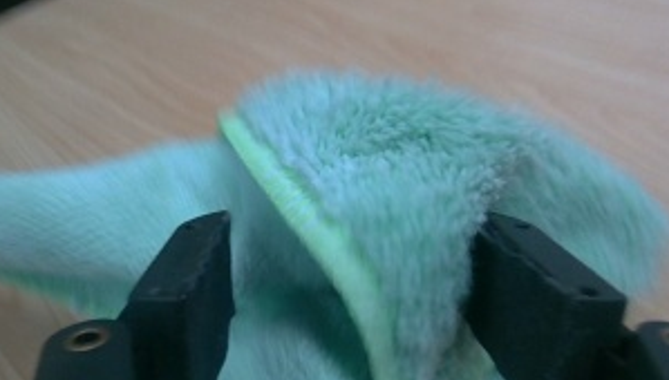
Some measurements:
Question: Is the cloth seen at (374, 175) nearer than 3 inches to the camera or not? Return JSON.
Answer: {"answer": false}

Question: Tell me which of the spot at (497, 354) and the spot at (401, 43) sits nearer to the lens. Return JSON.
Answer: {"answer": "spot at (497, 354)"}

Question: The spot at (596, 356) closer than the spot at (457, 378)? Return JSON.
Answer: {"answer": true}

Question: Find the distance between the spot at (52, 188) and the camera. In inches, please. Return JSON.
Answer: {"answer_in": 4.6}

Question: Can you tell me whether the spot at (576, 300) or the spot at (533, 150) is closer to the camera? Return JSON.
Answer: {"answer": "spot at (576, 300)"}

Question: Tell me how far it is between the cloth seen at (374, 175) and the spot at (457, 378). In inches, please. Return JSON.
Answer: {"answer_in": 2.0}

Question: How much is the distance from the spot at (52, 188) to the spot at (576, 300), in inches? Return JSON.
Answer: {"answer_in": 4.6}

